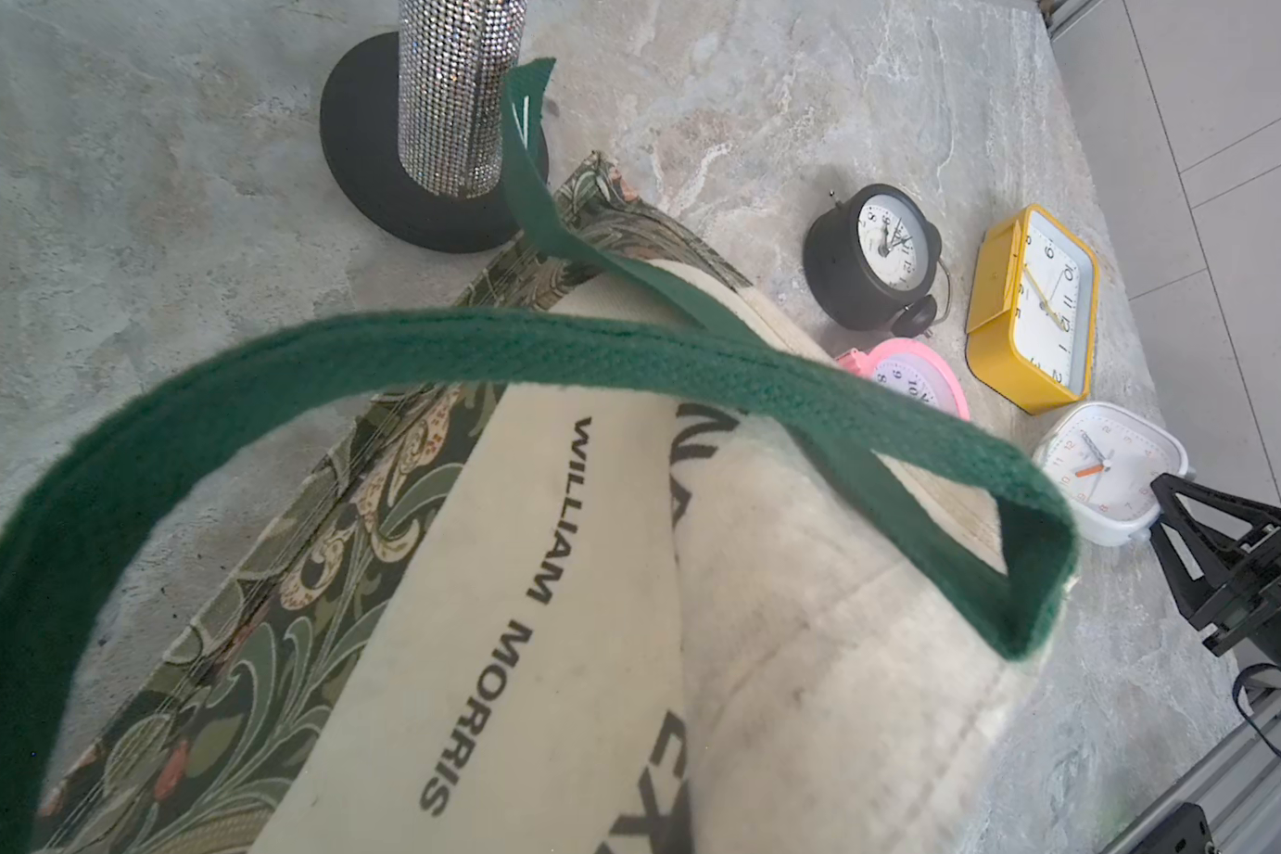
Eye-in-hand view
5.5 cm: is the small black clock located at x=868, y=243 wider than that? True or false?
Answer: True.
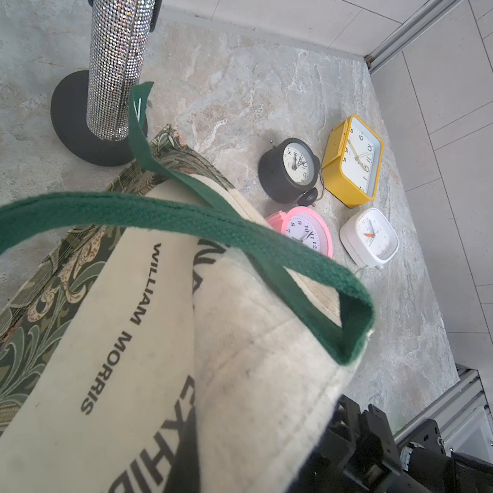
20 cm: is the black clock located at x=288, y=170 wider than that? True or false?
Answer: False.
